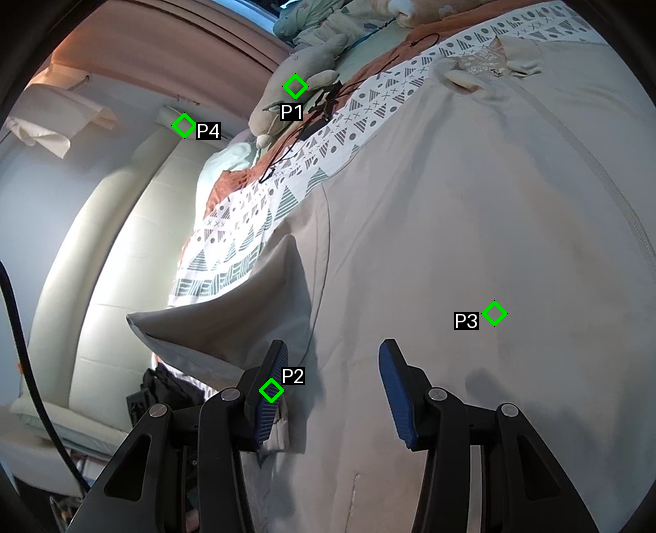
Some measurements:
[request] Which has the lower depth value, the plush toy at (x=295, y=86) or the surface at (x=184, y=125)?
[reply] the plush toy at (x=295, y=86)
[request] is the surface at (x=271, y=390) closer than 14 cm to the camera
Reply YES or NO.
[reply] YES
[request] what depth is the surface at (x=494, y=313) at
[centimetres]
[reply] 13.6 cm
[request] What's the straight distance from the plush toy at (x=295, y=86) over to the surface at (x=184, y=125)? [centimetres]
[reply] 87.2 cm
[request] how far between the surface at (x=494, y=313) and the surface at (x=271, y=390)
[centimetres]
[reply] 13.7 cm
